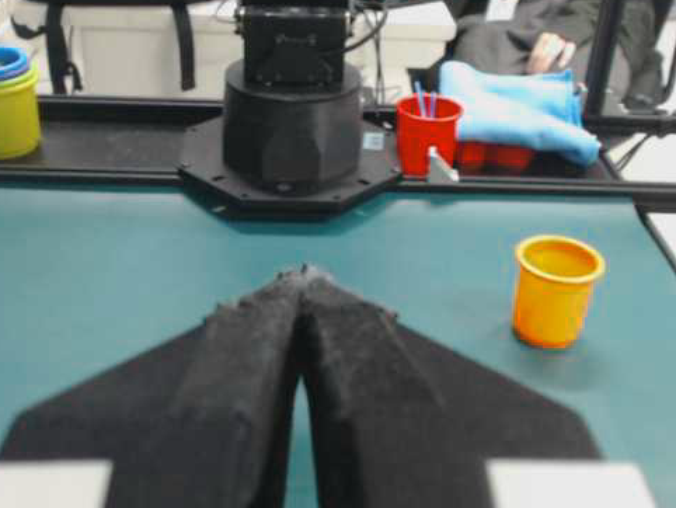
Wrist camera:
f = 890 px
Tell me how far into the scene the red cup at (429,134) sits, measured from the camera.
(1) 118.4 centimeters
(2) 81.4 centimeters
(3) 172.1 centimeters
2
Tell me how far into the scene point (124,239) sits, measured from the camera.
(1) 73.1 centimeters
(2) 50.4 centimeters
1
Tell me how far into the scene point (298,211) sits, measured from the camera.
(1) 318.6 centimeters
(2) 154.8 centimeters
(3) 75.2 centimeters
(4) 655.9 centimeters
3
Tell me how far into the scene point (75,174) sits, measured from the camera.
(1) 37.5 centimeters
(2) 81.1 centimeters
2
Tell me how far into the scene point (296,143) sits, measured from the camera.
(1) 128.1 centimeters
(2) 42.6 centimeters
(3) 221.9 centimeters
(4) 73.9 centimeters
4
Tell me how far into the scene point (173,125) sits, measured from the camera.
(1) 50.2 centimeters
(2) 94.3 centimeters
2
